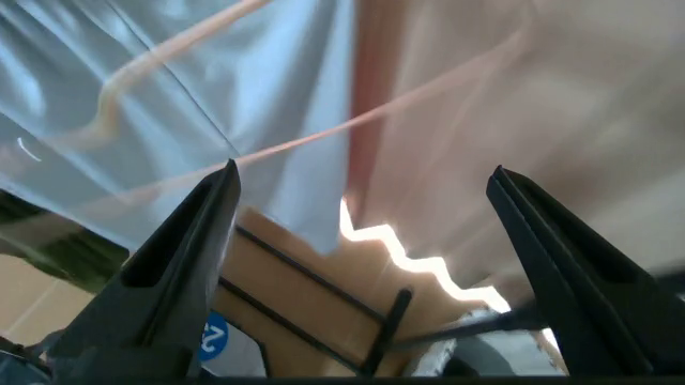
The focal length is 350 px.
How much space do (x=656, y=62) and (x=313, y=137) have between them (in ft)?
1.30

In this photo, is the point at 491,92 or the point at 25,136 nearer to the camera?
the point at 25,136

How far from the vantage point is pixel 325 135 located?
0.47 m

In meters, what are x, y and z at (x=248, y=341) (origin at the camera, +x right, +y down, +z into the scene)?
(-0.217, 0.353, 0.820)

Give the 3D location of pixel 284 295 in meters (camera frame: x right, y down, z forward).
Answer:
(-0.163, 0.298, 1.004)

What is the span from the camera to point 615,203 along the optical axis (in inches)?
22.64

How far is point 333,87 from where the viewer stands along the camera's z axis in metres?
0.40

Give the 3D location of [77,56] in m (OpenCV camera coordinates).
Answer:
(-0.233, -0.121, 0.305)

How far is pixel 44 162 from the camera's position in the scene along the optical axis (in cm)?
39.3

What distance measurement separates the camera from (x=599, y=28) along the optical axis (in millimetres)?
364

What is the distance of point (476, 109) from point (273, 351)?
80.9 centimetres

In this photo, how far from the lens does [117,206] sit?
1.697ft

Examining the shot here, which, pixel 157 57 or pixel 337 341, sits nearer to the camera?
pixel 157 57

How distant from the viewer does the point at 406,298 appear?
1040 mm

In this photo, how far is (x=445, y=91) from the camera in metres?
0.54

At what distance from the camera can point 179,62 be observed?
0.34 meters

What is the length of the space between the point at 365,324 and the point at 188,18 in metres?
0.90

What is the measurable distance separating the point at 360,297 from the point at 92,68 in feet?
2.88

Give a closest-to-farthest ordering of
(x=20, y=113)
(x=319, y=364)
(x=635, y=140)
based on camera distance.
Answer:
1. (x=20, y=113)
2. (x=635, y=140)
3. (x=319, y=364)

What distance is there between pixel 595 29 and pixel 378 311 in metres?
0.86

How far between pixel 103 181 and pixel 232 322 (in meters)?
0.63

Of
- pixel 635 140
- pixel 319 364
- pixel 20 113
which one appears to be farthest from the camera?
pixel 319 364
